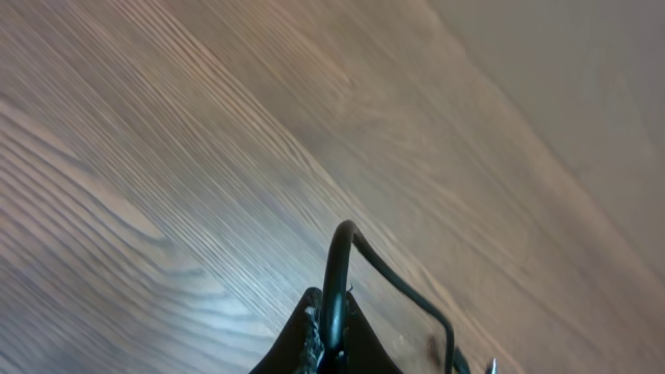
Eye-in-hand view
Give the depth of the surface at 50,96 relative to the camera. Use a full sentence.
The range from the camera to the surface at 50,96 is 0.276 m.
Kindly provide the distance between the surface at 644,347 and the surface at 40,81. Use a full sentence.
In the real scene, the surface at 644,347 and the surface at 40,81 are separated by 0.885 m, point to point.
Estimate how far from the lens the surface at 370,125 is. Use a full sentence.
The distance from the camera to the surface at 370,125 is 0.425 m.
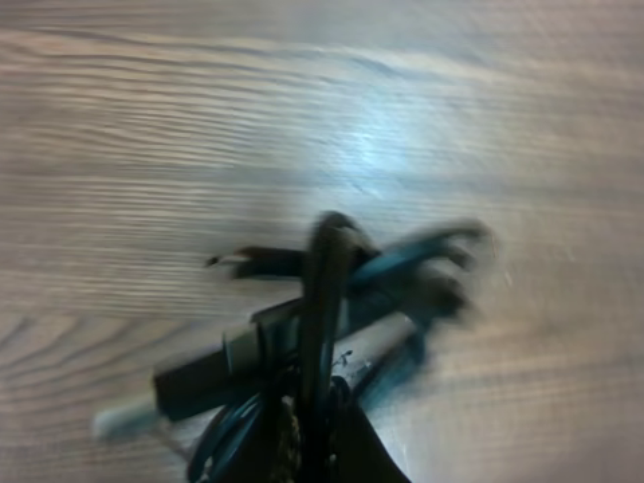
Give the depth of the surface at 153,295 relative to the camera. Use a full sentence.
The range from the camera to the surface at 153,295 is 0.257 m.
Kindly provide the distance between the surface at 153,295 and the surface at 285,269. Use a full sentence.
In the real scene, the surface at 153,295 and the surface at 285,269 are separated by 0.079 m, point to point.
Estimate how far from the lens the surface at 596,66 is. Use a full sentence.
The distance from the camera to the surface at 596,66 is 0.264 m.
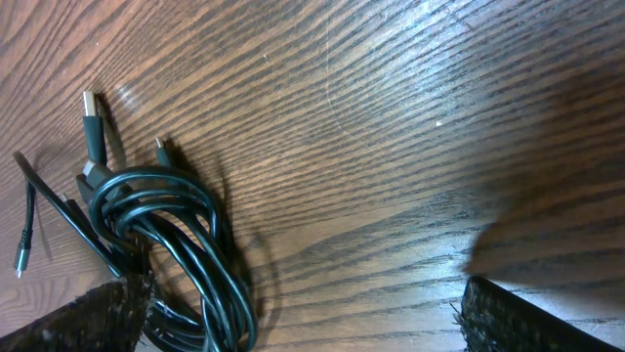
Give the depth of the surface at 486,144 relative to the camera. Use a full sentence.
The range from the camera to the surface at 486,144 is 0.088 m.
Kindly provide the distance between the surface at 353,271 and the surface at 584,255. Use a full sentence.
In the real scene, the surface at 353,271 and the surface at 584,255 are separated by 0.072 m, point to point.
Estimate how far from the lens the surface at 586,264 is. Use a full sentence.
The distance from the camera to the surface at 586,264 is 0.086 m.
